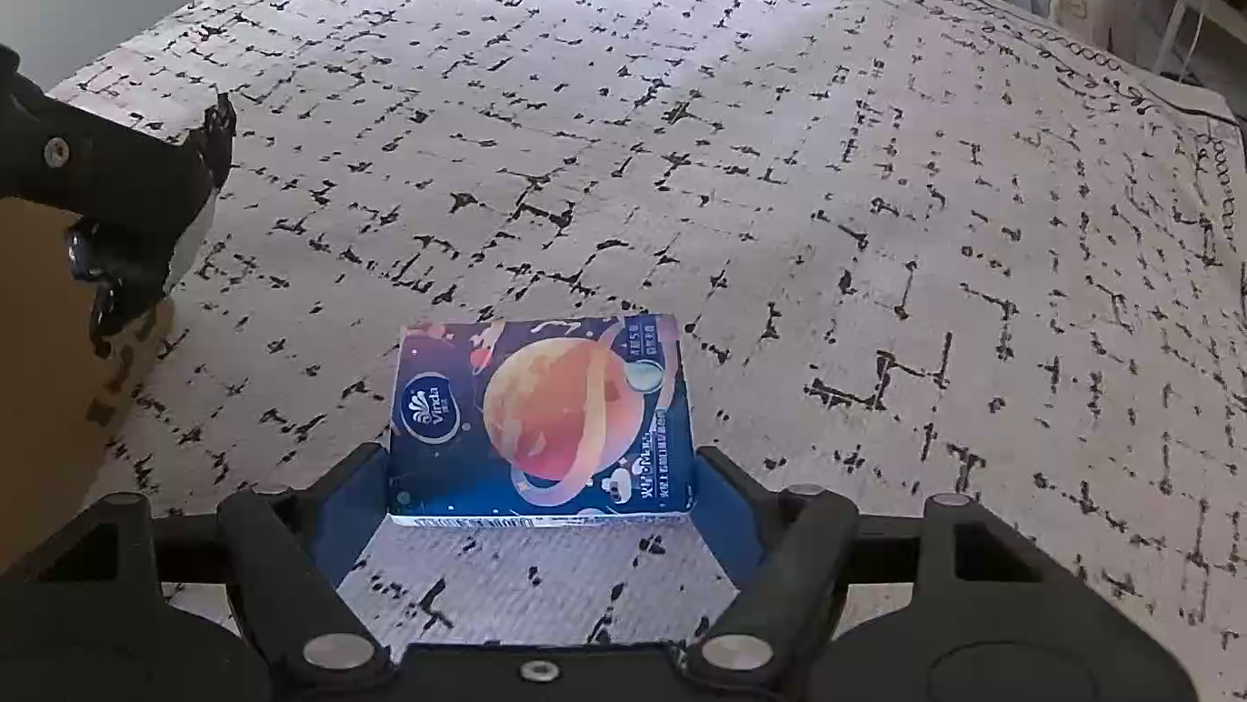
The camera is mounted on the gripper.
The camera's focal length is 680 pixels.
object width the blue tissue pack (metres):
0.064
